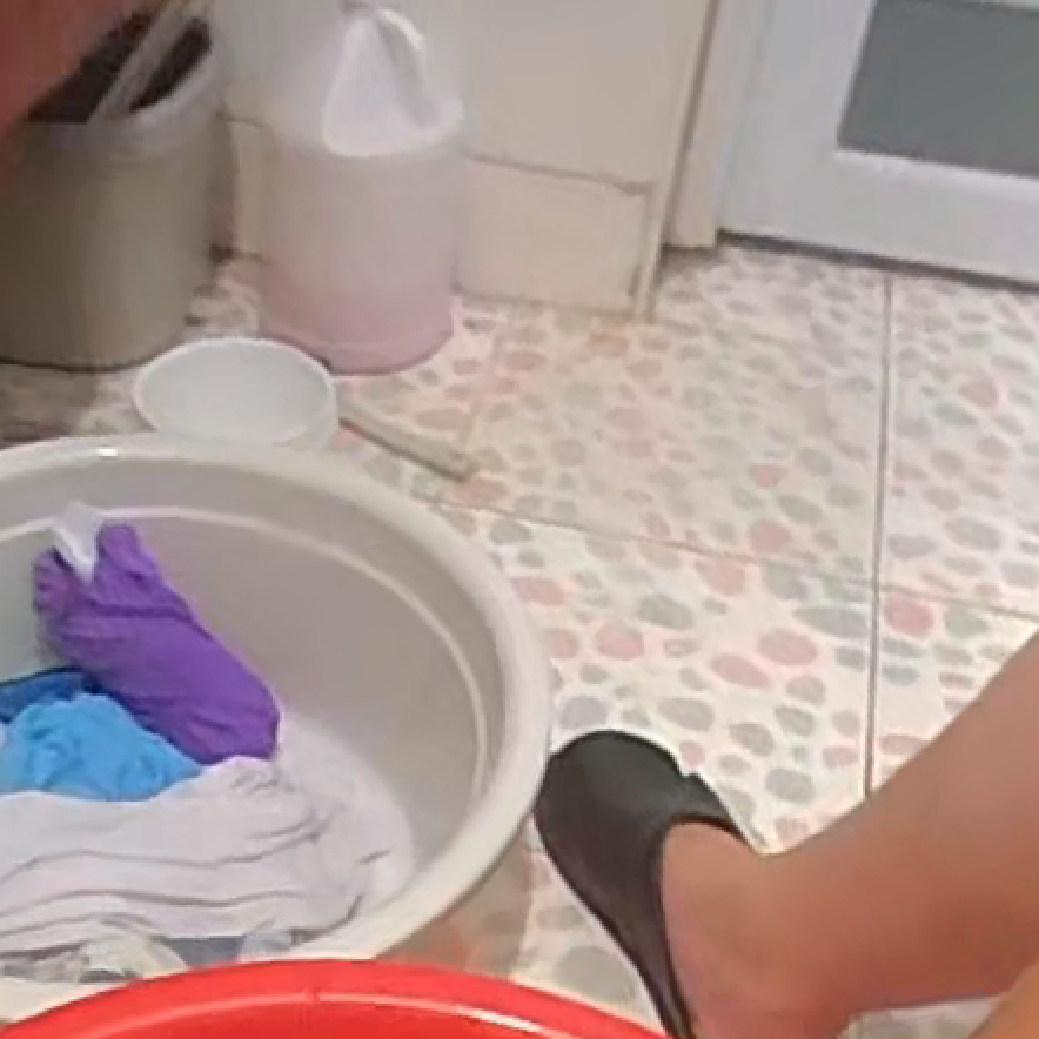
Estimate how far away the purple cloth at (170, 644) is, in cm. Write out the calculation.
Edges: (49, 549), (226, 759)
Actual size: about 14.7 cm
Size in pixels = sqrt((226 - 49)^2 + (759 - 549)^2) = 275 px
Focal length: about 1570 px
Depth = focal length * actual size / size in pixels = 1570 * 14.7 / 275 = 83.9 cm
